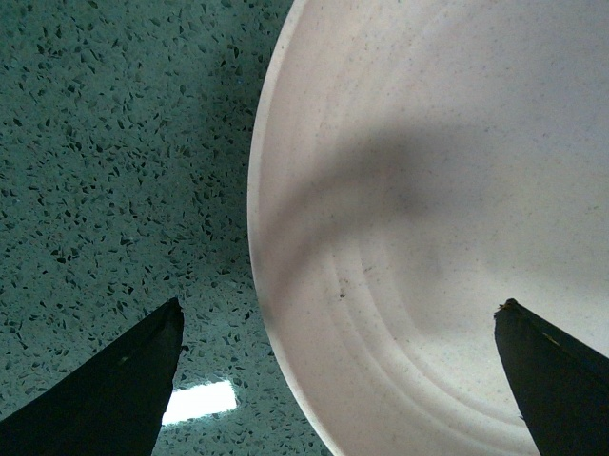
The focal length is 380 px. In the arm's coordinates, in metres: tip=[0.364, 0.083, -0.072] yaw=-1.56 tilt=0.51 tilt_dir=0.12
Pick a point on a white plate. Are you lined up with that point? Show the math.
White plate: at (430, 163)
Where the gripper would land: (335, 302)
Error right in the image ≈ 0.029 m
Error up in the image ≈ 0.044 m
Image right, in the arm's axes = (cos(yaw), sin(yaw)) = (cos(-1.56), sin(-1.56)) = (0.011, -1.000)
Image up, in the arm's axes = (-sin(yaw), cos(yaw)) = (1.000, 0.011)
Move = error right · image right + error up · image up = 0.029 · (0.011, -1.000) + 0.044 · (1.000, 0.011) = (0.044, -0.029) m
Goal = tip + move = (0.364, 0.083) + (0.044, -0.029) = (0.408, 0.054) m
Length of the move = √(0.044² + (-0.029)²) = 0.053 m
Lined up (within 0.02 m)? 0.053 ≥ 0.02, so no
